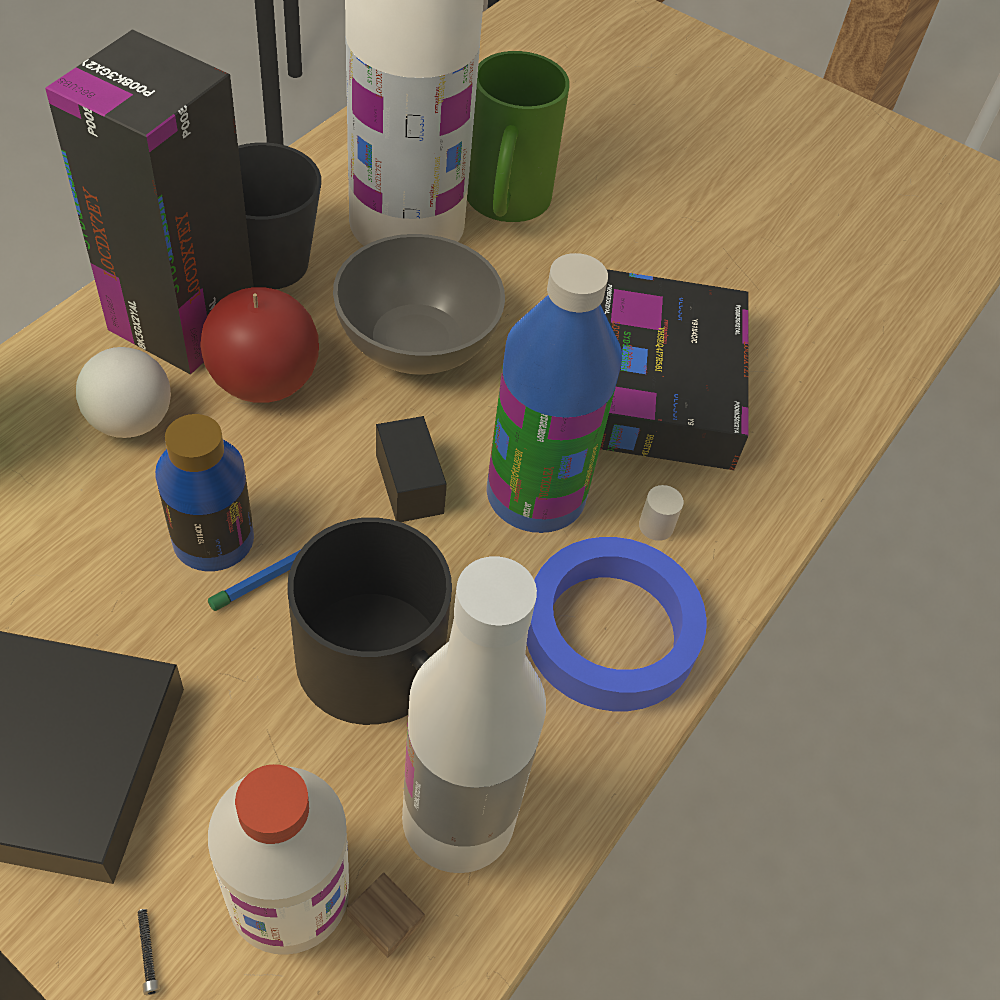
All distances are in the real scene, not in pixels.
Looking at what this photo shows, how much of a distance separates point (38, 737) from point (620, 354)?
365 millimetres

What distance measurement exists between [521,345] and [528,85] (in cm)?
33.8

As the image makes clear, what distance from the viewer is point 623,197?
3.051 feet

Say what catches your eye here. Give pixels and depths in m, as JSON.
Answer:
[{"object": "box", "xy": [678, 370], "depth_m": 0.773}, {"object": "block", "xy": [410, 469], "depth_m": 0.711}]

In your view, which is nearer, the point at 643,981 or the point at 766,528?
the point at 766,528

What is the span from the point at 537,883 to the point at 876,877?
98.8 cm

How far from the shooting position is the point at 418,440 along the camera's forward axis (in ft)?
2.378

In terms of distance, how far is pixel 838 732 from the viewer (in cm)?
155.4

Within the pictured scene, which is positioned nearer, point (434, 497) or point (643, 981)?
point (434, 497)

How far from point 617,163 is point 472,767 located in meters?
0.614

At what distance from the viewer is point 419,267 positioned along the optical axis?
827 millimetres

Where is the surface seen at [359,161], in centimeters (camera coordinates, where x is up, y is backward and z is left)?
(23.6, -81.2, 9.8)

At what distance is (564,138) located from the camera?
96.7cm

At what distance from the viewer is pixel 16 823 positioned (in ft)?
1.856

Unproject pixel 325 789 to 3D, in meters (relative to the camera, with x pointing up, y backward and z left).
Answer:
(-0.131, -0.526, 0.079)

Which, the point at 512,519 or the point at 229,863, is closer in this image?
the point at 229,863

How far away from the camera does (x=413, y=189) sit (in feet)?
2.663

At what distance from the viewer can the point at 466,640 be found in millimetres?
443
